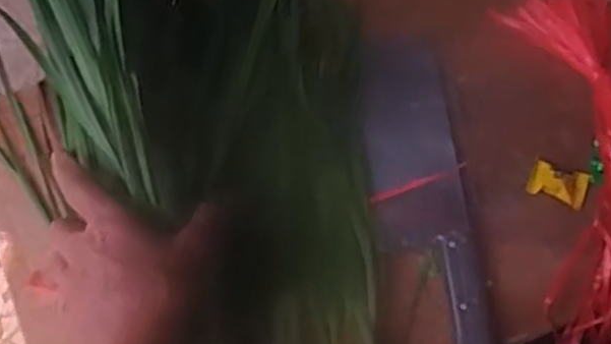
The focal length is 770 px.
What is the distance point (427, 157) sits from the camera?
0.573 metres

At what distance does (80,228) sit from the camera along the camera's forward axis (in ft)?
1.549

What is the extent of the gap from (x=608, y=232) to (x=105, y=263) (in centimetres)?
33.1

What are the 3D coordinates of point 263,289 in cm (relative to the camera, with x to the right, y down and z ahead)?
(-2.8, 8.0, 52.9)

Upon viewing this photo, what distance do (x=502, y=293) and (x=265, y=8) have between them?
11.44 inches

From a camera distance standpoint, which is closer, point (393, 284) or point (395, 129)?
point (393, 284)

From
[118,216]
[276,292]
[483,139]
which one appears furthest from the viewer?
[483,139]

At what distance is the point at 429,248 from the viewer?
542 mm

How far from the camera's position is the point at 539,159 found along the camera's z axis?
567mm

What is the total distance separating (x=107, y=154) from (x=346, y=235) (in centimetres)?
16.8

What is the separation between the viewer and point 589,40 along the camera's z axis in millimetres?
591

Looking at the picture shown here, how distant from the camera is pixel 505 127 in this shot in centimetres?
58.4

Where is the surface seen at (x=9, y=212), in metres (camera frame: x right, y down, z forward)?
(-0.220, 0.030, 0.595)

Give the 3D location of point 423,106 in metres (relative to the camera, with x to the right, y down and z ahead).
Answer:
(0.092, -0.051, 0.594)

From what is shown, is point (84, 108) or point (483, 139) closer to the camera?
point (84, 108)

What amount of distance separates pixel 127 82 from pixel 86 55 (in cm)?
3.3

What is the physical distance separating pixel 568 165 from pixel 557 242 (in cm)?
6.3

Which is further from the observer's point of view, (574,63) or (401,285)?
(574,63)

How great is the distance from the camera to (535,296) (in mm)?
522

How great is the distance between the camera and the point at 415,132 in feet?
1.915

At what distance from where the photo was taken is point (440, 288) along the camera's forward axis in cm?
52.7

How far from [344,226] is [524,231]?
13.1cm

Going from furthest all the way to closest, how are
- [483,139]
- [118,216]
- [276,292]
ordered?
[483,139] > [276,292] > [118,216]
